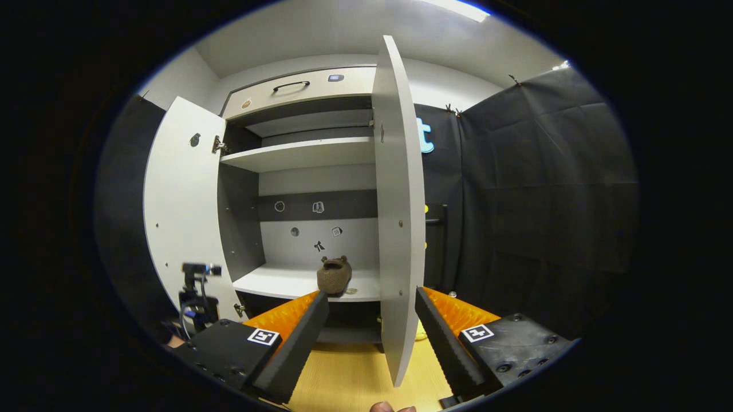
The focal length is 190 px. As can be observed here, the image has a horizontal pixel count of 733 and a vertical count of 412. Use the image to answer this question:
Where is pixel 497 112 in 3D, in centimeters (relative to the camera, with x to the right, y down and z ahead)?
(73.5, -63.2, 69.9)

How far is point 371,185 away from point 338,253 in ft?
1.131

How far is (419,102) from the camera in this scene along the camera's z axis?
1.102 metres

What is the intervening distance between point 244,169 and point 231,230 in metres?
0.263

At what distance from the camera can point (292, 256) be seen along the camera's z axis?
2.379ft

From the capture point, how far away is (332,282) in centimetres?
43.1

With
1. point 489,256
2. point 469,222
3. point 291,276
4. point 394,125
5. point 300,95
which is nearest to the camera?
point 394,125

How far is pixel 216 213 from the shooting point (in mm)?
392

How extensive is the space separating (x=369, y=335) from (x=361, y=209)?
53.8 centimetres

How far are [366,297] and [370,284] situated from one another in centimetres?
8.6

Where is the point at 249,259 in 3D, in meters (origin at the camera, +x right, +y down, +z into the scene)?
(-0.459, 0.215, 0.582)

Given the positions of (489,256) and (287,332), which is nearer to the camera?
(287,332)

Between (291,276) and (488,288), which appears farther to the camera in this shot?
(488,288)

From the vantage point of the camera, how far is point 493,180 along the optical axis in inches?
33.37

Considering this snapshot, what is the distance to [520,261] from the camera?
2.110 ft

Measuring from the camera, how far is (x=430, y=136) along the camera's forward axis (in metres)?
1.087

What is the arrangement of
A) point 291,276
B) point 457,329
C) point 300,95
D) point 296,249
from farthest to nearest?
point 296,249, point 291,276, point 300,95, point 457,329

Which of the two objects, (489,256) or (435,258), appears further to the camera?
(435,258)

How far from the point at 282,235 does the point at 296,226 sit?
0.267 ft

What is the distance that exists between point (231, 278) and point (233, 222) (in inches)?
8.63

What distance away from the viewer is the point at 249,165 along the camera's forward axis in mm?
525

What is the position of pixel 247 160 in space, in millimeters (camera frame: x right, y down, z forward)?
(-378, -179, 468)

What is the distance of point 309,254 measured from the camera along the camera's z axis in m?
0.729
